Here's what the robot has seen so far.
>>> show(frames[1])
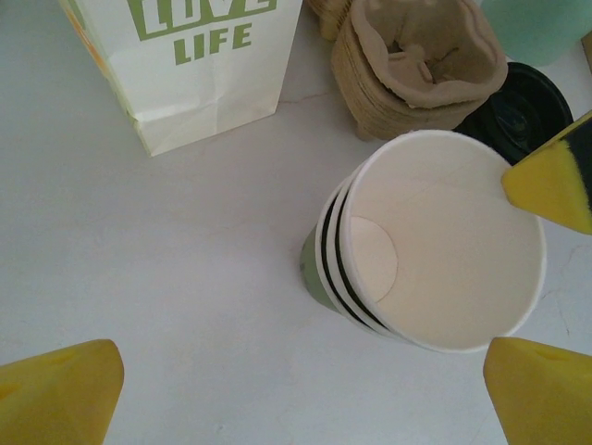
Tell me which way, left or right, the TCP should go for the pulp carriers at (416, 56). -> right
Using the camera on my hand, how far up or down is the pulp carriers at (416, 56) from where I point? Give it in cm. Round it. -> 7 centimetres up
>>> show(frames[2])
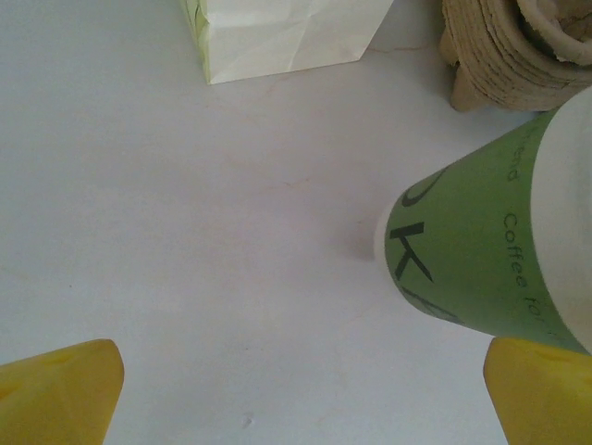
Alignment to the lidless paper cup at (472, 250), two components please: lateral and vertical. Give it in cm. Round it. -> 5 centimetres right / 1 centimetre up
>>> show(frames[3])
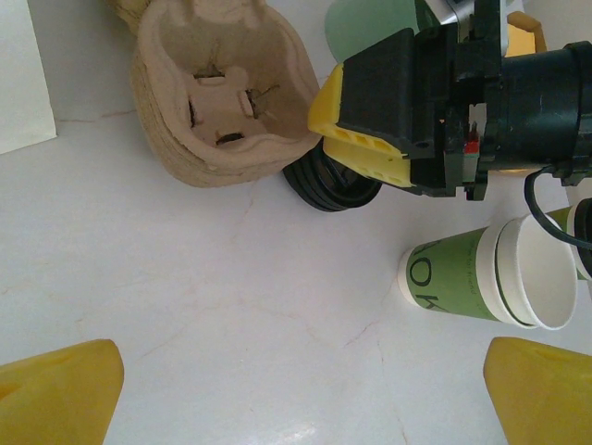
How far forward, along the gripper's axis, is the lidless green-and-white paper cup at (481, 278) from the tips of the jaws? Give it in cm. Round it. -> 16 centimetres
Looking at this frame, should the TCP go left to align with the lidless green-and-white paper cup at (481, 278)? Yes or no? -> no
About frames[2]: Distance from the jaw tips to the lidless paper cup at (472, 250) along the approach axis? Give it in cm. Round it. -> 3 centimetres
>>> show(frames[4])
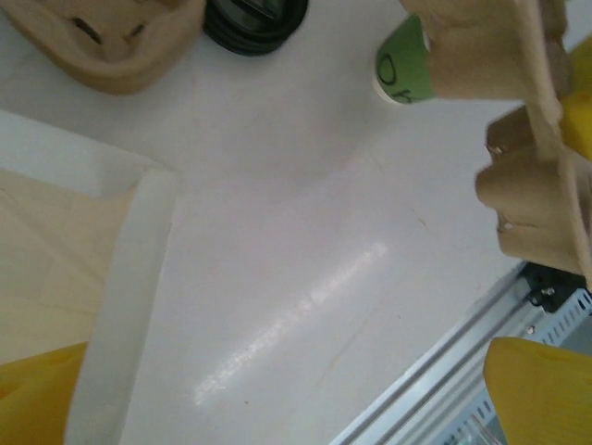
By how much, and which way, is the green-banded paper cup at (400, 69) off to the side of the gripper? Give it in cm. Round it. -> 8 centimetres right
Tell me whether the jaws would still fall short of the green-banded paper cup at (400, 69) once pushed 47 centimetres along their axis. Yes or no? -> no
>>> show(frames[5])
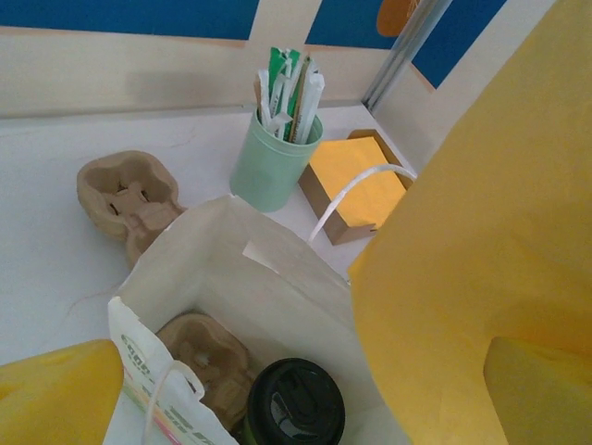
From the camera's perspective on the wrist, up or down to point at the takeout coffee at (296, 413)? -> down
